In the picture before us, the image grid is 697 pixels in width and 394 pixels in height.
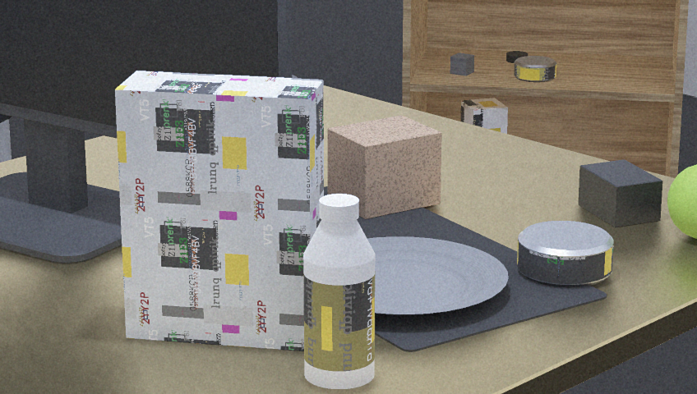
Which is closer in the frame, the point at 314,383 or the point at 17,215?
the point at 314,383

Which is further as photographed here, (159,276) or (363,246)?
(159,276)

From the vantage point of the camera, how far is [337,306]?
52.59 inches

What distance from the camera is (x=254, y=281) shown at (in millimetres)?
1413

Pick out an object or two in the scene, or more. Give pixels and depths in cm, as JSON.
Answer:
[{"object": "bottle", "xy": [339, 298], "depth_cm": 133.4}]

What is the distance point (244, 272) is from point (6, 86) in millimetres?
413

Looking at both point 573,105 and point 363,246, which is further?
point 573,105

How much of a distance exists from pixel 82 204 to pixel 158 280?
0.321m

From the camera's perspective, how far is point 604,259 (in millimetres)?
1553

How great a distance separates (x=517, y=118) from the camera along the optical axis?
381.7 cm

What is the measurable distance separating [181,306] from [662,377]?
160.9 cm

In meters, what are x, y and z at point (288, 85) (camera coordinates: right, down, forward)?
(-0.047, -0.088, 1.390)

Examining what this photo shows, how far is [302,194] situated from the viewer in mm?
1382

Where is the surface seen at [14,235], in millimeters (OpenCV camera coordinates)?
(-313, 36, 1655)

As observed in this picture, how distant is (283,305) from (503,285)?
0.208 metres

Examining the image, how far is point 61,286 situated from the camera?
156.1 cm

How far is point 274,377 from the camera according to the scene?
1.379m

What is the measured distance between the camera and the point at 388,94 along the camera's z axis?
4519 mm
